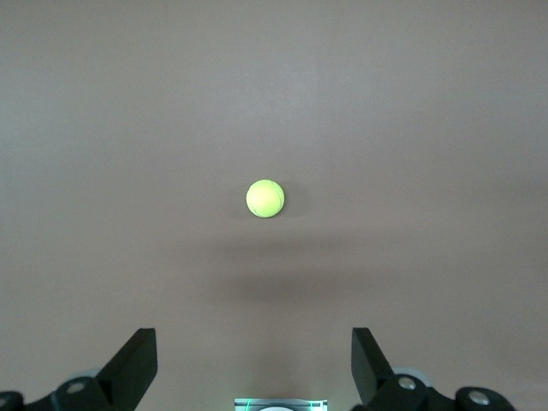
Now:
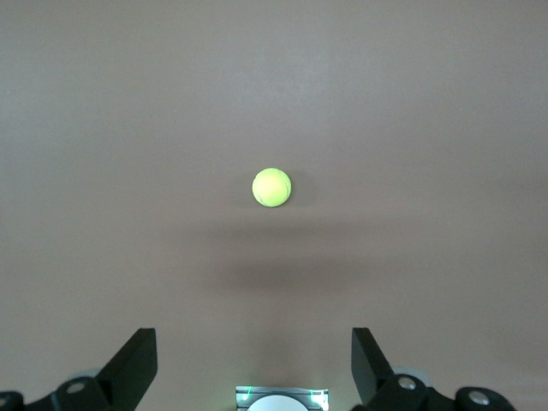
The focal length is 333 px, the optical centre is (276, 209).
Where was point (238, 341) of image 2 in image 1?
[236, 352]
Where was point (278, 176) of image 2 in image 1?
[271, 188]
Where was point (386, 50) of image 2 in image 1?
[373, 63]
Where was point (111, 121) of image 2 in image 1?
[109, 137]
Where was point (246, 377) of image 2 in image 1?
[244, 388]
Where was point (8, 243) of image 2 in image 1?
[8, 259]
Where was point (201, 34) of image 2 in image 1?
[195, 53]
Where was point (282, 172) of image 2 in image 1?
[275, 183]
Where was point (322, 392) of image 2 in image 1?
[321, 403]
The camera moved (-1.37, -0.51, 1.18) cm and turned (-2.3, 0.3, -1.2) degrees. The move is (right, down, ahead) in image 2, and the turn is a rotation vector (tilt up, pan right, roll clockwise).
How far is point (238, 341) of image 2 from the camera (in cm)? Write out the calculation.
Match in image 1: (236, 352)
Lens distortion: small
With the camera's turn undone = (236, 352) rotated by (2.3, -0.3, 1.2) degrees = (232, 336)
Disparity in x = 232 - 238 = -6 px, too small to triangulate
Depth by eye ~ 66.8 cm
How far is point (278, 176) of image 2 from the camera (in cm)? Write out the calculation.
Match in image 1: (271, 188)
Lens distortion: small
With the camera's turn undone = (271, 188) rotated by (2.3, -0.3, 1.2) degrees = (270, 174)
Disparity in x = 270 - 278 = -8 px, too small to triangulate
Depth by eye ~ 55.5 cm
